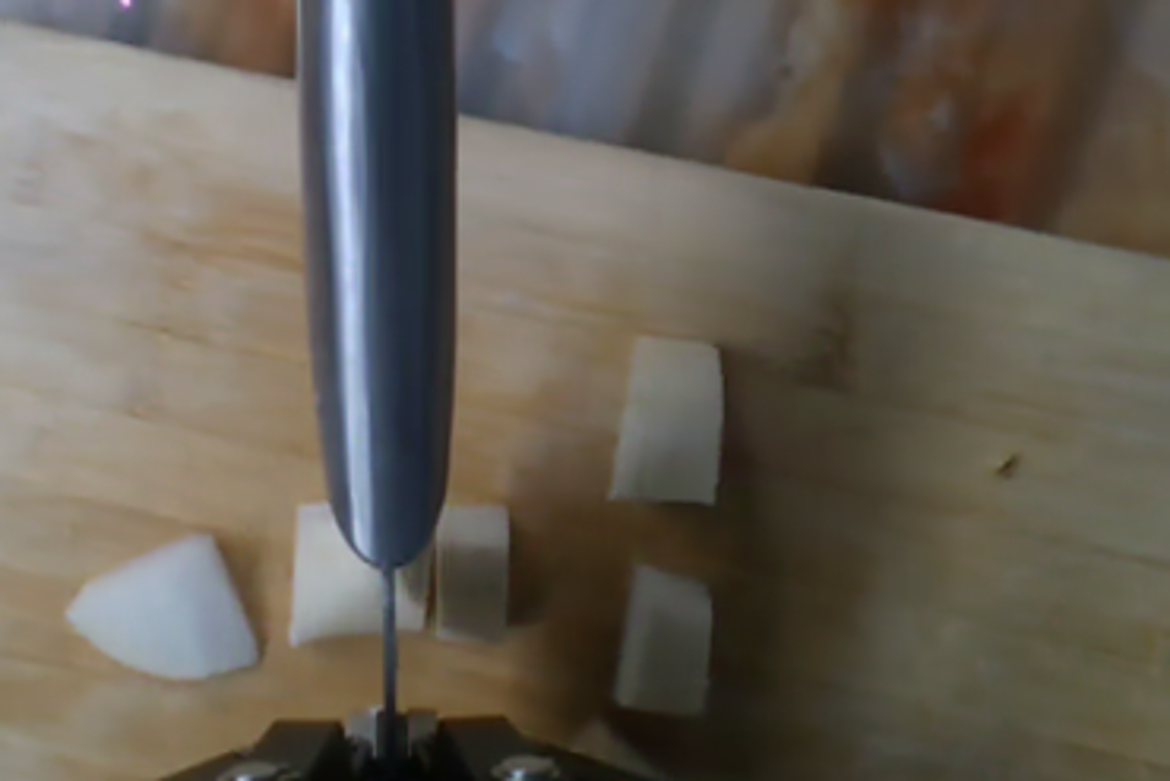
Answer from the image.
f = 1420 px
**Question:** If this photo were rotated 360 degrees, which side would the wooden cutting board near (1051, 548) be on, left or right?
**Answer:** right

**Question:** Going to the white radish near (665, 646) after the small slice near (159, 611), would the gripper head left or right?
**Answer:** right

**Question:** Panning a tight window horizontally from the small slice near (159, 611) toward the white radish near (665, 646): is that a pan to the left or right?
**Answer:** right

